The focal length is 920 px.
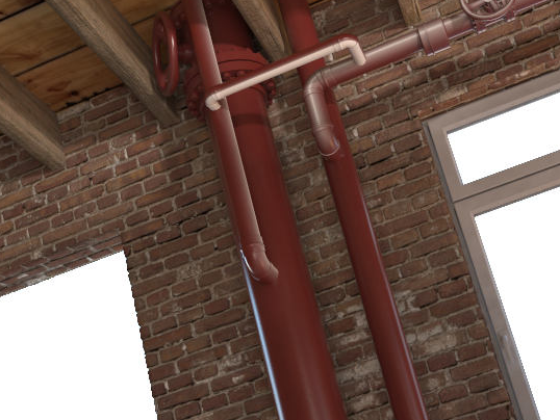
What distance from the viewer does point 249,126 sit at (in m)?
3.80

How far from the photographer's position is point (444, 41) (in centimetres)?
353

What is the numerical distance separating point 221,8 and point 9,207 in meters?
1.38

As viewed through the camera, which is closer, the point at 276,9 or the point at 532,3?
the point at 532,3

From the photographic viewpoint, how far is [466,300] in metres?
3.54

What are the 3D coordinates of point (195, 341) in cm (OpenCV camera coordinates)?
(-36, 55, 387)

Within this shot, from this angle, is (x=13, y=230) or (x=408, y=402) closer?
(x=408, y=402)

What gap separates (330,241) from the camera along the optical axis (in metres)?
3.83

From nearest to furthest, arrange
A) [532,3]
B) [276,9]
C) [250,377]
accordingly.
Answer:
[532,3]
[250,377]
[276,9]

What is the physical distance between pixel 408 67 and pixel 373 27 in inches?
10.3

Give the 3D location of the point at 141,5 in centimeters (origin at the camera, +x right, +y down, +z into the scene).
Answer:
(-58, -84, 404)

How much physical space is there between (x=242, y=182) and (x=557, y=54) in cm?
139

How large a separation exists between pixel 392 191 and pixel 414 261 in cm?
32

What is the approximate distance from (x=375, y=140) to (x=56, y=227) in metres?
1.52

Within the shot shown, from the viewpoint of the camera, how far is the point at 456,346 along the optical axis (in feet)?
11.4

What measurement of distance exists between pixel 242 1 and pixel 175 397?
5.28 ft

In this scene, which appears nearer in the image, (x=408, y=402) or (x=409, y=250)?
(x=408, y=402)

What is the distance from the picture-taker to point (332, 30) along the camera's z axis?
13.7 ft

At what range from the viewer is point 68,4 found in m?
3.55

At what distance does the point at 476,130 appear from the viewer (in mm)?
3880

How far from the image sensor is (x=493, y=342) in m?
3.54

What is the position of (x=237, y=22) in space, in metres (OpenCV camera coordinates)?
(-0.18, -0.78, 4.04)

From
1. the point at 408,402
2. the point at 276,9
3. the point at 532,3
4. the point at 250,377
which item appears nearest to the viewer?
the point at 408,402
